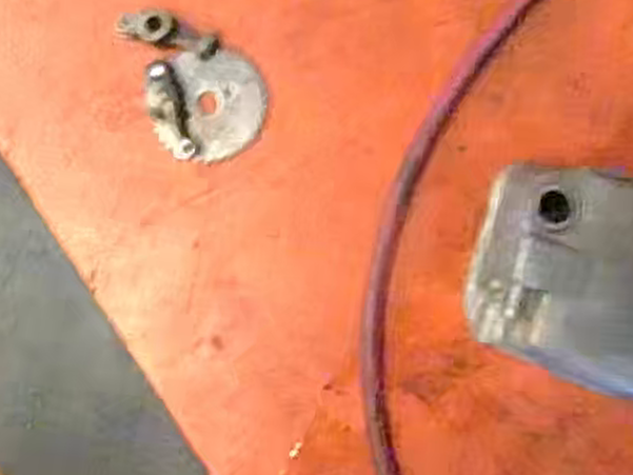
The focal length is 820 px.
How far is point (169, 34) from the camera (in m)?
0.42
